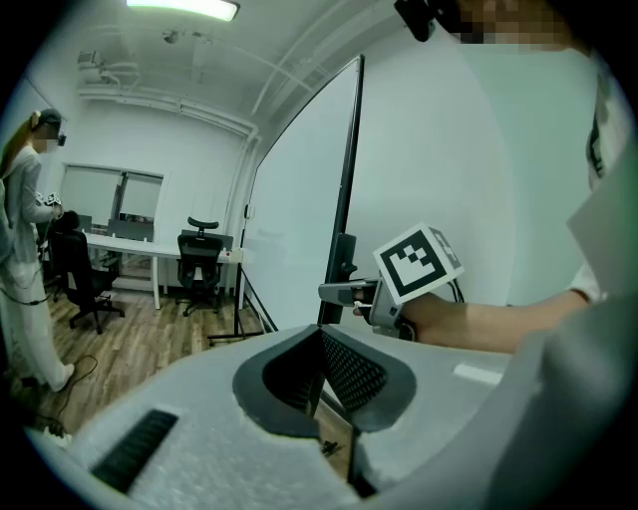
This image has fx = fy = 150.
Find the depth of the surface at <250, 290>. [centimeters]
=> 214.9 centimeters.
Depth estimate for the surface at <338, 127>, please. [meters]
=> 0.288 meters.
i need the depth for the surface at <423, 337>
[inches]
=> 5.2 inches.
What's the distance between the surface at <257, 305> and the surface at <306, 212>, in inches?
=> 75.5 inches.
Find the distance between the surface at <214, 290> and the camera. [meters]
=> 2.029 meters.
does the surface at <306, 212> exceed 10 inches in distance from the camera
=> Yes.
